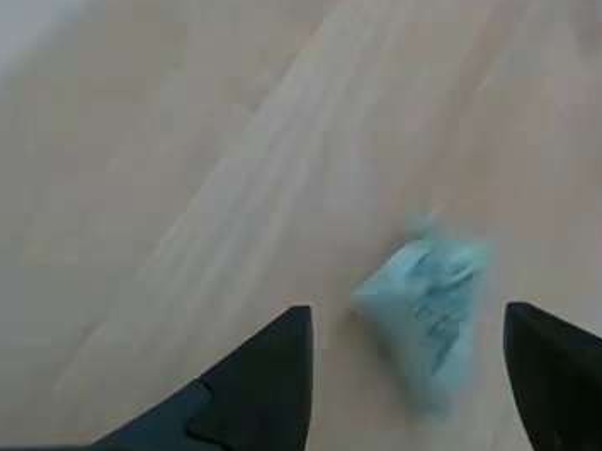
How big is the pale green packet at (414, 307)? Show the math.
True size ≈ 4.0 cm
Edge pixels: (403, 381), (427, 227)
Apparent size = √((427 − 403)² + (381 − 227)²) = 156 px
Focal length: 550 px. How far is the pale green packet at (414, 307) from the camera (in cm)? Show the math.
Distance from the camera = focal length × true size ÷ apparent size = 550 × 4.0 ÷ 156 = 14.1 cm
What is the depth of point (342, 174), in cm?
13.8
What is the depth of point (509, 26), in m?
0.188
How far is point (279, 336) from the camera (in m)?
0.090
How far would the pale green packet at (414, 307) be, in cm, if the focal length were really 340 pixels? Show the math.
Distance from the camera = focal length × true size ÷ apparent size = 340 × 4.0 ÷ 156 = 8.7 cm
